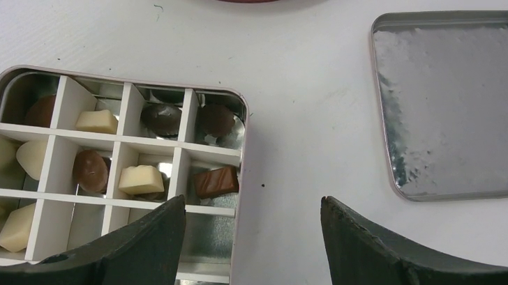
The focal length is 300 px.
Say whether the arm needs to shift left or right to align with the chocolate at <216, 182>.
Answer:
left
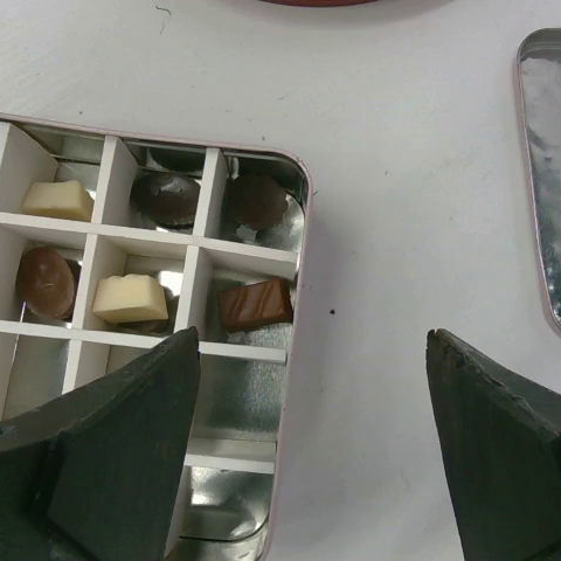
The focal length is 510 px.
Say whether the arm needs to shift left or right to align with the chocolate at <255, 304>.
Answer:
left
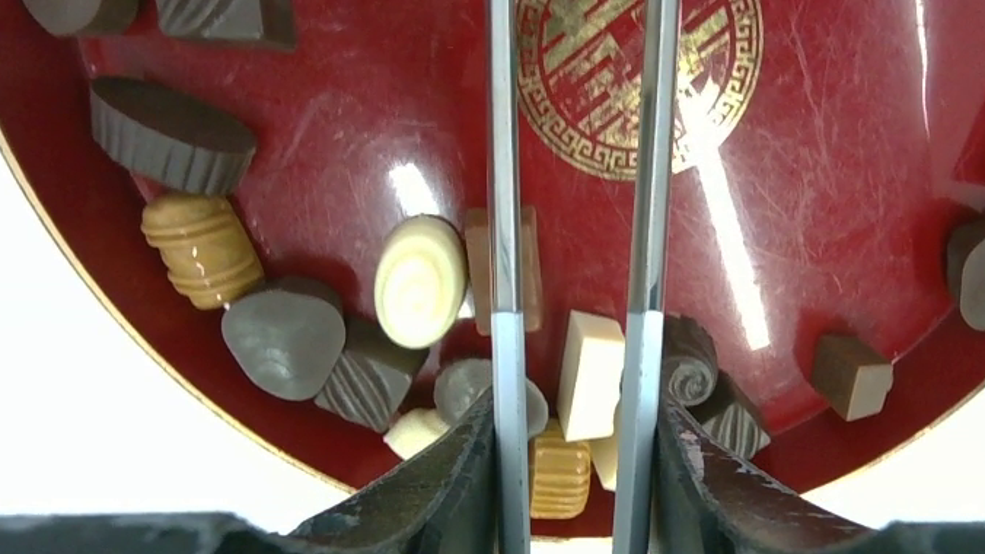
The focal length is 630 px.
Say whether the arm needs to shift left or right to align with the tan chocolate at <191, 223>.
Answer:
left
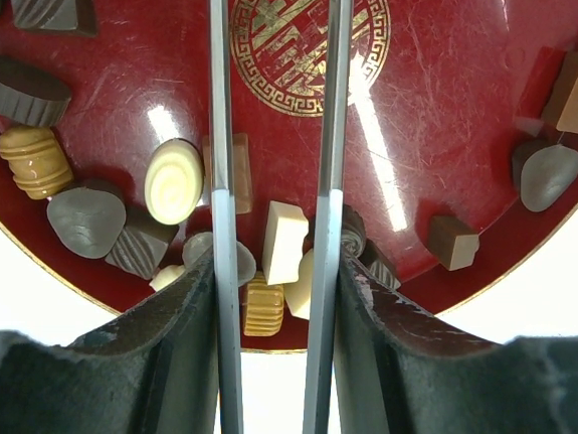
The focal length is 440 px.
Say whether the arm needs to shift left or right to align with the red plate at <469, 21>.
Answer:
right
